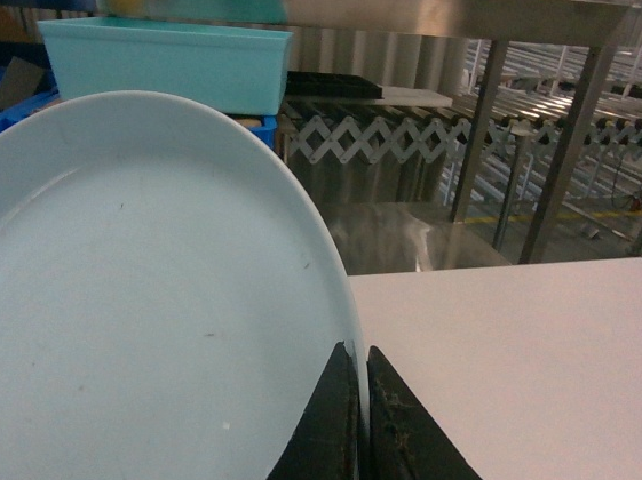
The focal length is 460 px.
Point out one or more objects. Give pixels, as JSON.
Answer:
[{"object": "blue tray", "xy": [168, 65]}, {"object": "stainless-steel rack", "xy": [489, 18]}]

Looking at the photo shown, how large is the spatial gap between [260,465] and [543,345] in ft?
1.827

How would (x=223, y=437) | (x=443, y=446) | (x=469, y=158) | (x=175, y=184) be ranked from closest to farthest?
1. (x=443, y=446)
2. (x=223, y=437)
3. (x=175, y=184)
4. (x=469, y=158)

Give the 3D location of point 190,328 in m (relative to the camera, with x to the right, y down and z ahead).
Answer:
(-0.036, 0.025, 0.125)

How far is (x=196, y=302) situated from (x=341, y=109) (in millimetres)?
1619

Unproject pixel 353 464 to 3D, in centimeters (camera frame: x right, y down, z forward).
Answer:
(0.5, 3.5, 7.1)

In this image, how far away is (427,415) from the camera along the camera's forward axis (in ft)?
0.254

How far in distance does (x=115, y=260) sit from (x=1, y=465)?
2.55 inches

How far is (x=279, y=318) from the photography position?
0.381ft

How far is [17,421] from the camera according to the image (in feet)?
0.427

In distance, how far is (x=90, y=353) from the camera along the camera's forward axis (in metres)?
0.132

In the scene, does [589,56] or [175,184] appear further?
[589,56]

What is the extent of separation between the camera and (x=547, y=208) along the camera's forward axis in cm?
117.2

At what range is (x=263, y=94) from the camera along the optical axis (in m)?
0.640

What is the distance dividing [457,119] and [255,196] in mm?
1782

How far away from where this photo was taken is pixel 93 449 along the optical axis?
0.121m

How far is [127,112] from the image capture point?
13.3 centimetres

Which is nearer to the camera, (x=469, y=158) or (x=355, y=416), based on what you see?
(x=355, y=416)
